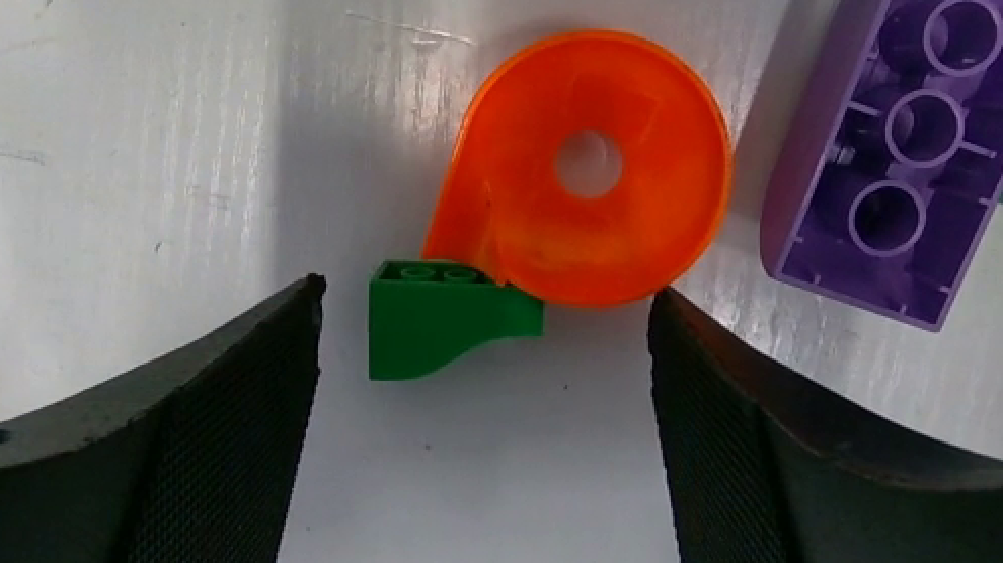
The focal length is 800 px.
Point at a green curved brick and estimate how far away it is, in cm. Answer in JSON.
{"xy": [432, 308], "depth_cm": 14.3}
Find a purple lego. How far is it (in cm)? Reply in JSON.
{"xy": [955, 19], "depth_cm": 13.2}
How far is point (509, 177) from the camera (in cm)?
14.0
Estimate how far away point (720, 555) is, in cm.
9.9
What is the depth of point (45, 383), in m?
0.163
